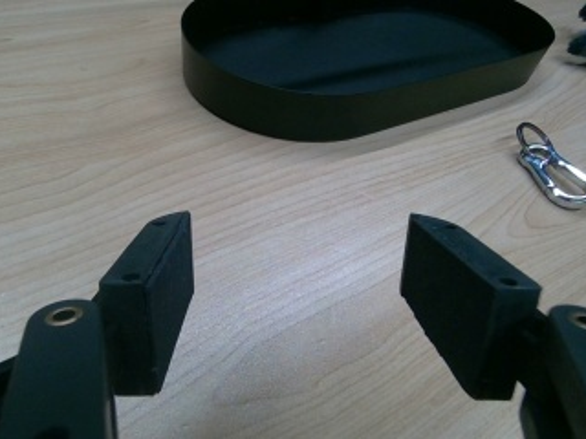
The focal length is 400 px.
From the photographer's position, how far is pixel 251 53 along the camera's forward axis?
0.285m

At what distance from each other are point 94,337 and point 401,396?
0.373 ft

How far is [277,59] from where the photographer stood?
0.285 metres

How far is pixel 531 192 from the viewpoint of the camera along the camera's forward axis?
0.227 metres

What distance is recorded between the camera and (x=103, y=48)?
0.860ft

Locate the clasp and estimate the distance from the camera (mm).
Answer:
(559, 169), 237 mm

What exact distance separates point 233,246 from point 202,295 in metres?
0.027

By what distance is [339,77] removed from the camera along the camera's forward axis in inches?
11.00

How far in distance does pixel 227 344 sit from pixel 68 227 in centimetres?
8.6

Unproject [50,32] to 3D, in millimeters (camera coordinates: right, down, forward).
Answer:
(-173, -134, 266)

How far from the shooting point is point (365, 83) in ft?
0.916

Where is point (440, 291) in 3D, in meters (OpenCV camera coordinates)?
(0.031, 0.015, 0.087)

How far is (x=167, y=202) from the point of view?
0.592 feet

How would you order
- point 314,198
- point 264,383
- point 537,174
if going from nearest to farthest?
point 264,383
point 314,198
point 537,174

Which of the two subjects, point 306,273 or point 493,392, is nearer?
point 493,392

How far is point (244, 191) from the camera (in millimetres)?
193

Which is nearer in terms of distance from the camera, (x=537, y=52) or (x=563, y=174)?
(x=563, y=174)

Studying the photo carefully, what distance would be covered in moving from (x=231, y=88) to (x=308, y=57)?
10.6cm
